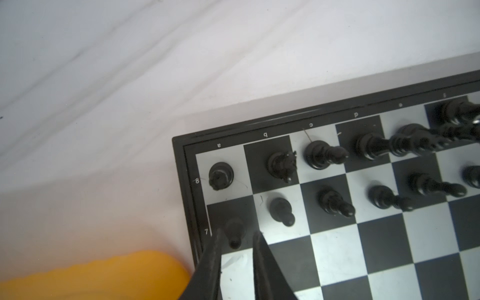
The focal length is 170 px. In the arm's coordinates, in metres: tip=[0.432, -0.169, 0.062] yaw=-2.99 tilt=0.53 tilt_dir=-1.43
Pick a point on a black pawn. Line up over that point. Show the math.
Black pawn: at (234, 225)
Where the gripper would land: (235, 228)
Error right in the image ~ -0.001 m
Error up in the image ~ 0.000 m
Image right, in the arm's axes = (cos(yaw), sin(yaw)) = (cos(-2.99), sin(-2.99)) = (-0.989, -0.151)
Image up, in the arm's axes = (-sin(yaw), cos(yaw)) = (0.151, -0.989)
Move = error right * image right + error up * image up = -0.001 * (-0.989, -0.151) + 0.000 * (0.151, -0.989) = (0.001, 0.000) m
Goal = tip + move = (0.432, -0.169) + (0.001, 0.000) = (0.433, -0.169) m
Distance to move = sqrt(0.001**2 + 0.000**2) = 0.001 m
Lined up already (within 0.02 m)? 0.001 < 0.02, so yes
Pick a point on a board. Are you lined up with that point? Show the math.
Board: at (187, 197)
Where the gripper would land: (235, 228)
Error right in the image ~ -0.036 m
Error up in the image ~ 0.018 m
Image right, in the arm's axes = (cos(yaw), sin(yaw)) = (cos(-2.99), sin(-2.99)) = (-0.989, -0.151)
Image up, in the arm's axes = (-sin(yaw), cos(yaw)) = (0.151, -0.989)
Move = error right * image right + error up * image up = -0.036 * (-0.989, -0.151) + 0.018 * (0.151, -0.989) = (0.038, -0.012) m
Goal = tip + move = (0.432, -0.169) + (0.038, -0.012) = (0.470, -0.181) m
Distance to move = sqrt(0.038**2 + (-0.012)**2) = 0.040 m
Lined up (within 0.02 m)? 0.040 >= 0.02, so no
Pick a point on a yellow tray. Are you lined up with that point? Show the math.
Yellow tray: at (91, 278)
Where the gripper would land: (235, 228)
Error right in the image ~ -0.117 m
Error up in the image ~ -0.047 m
Image right, in the arm's axes = (cos(yaw), sin(yaw)) = (cos(-2.99), sin(-2.99)) = (-0.989, -0.151)
Image up, in the arm's axes = (-sin(yaw), cos(yaw)) = (0.151, -0.989)
Move = error right * image right + error up * image up = -0.117 * (-0.989, -0.151) + (-0.047) * (0.151, -0.989) = (0.109, 0.064) m
Goal = tip + move = (0.432, -0.169) + (0.109, 0.064) = (0.541, -0.105) m
Distance to move = sqrt(0.109**2 + 0.064**2) = 0.126 m
Lined up (within 0.02 m)? 0.126 >= 0.02, so no
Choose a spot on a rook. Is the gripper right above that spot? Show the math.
Rook: at (220, 176)
Where the gripper would land: (235, 228)
Error right in the image ~ -0.009 m
Error up in the image ~ 0.034 m
Image right, in the arm's axes = (cos(yaw), sin(yaw)) = (cos(-2.99), sin(-2.99)) = (-0.989, -0.151)
Image up, in the arm's axes = (-sin(yaw), cos(yaw)) = (0.151, -0.989)
Move = error right * image right + error up * image up = -0.009 * (-0.989, -0.151) + 0.034 * (0.151, -0.989) = (0.014, -0.032) m
Goal = tip + move = (0.432, -0.169) + (0.014, -0.032) = (0.446, -0.201) m
Distance to move = sqrt(0.014**2 + (-0.032)**2) = 0.035 m
Lined up (within 0.02 m)? 0.035 >= 0.02, so no
